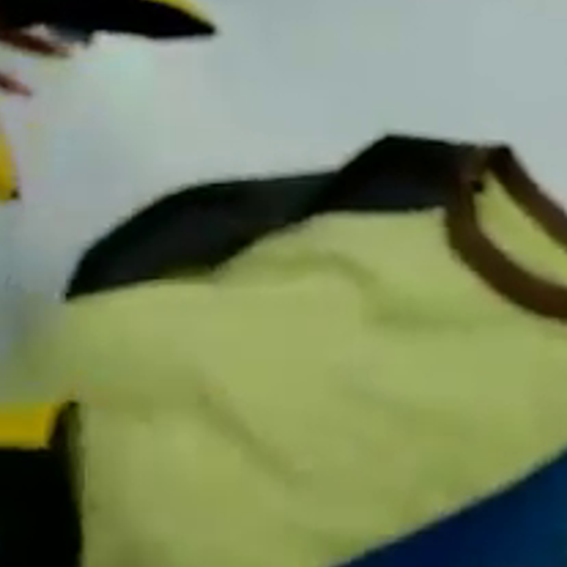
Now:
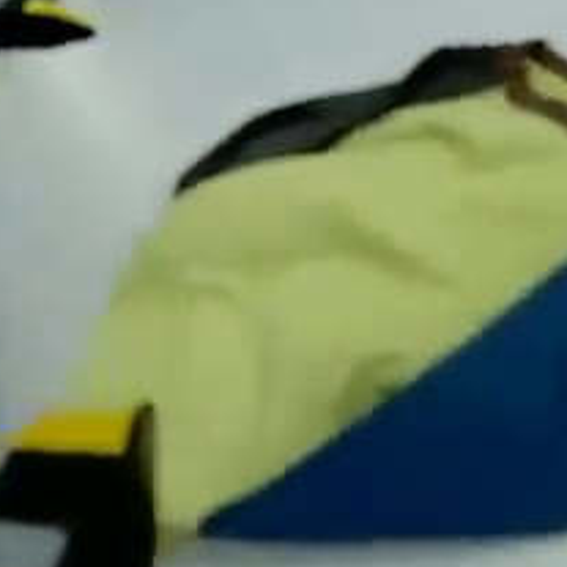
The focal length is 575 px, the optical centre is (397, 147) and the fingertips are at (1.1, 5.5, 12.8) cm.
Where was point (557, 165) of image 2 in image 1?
[480, 350]
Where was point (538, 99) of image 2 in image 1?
[479, 242]
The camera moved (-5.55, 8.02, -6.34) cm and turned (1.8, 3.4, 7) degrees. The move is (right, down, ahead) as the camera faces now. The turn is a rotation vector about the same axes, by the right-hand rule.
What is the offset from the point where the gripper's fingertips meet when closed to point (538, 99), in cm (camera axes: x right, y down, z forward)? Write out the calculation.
Same point in image 1: (479, 242)
Lens distortion: small
Without the rotation = (479, 242) rotated by (-1.8, -3.4, -7) degrees = (457, 251)
Parallax in y = 251 - 99 = 152 px
Pixels from centre = 251 - 147 = 104 px
Depth = (focal length * move down - pixels from centre * move ahead) / parallax = (575 * 8.02 - 104 * (-6.34)) / 152 = (4611.5 - (-659.36)) / 152 = 5270.86 / 152 = 34.7 cm
Right of the camera ~ 8.7 cm
Down from the camera ~ -2.9 cm
Offset = (right, down, depth) - fingertips = (8.7, -2.9, 34.7) - (1.1, 5.5, 12.8) = (7.6, -8.4, 21.9) cm
Is that point where the fingertips would close? no
